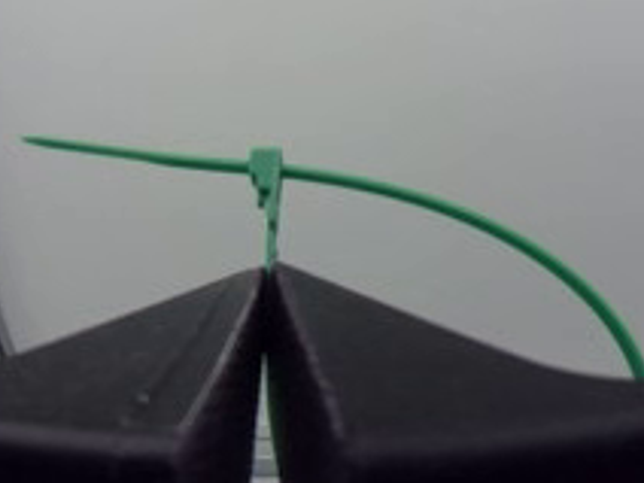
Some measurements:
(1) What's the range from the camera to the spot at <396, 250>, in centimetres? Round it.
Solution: The depth is 49cm.
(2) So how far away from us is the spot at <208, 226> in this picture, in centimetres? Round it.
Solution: 49cm, roughly.
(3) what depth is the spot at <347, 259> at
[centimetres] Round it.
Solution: 49cm, roughly.
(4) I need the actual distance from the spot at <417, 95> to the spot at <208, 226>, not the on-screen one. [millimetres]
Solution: roughly 174mm
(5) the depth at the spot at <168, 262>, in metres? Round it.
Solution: 0.51m, roughly.
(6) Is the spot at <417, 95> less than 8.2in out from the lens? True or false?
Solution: false
